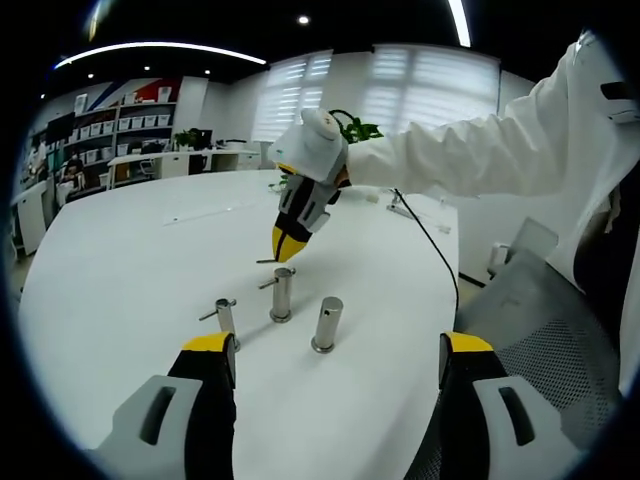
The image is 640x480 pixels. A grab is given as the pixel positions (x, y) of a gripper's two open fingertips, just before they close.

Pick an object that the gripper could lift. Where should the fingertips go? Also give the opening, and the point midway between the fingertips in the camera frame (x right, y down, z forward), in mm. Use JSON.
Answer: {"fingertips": [[313, 334], [341, 317]], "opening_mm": 40, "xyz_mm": [-5, 81, 199]}

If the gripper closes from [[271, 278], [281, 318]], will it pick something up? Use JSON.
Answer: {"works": true}

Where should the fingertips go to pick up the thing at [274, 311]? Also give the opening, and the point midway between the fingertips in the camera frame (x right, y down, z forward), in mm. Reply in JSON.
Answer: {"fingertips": [[265, 279], [295, 312]], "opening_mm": 63, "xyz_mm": [-60, 57, 226]}

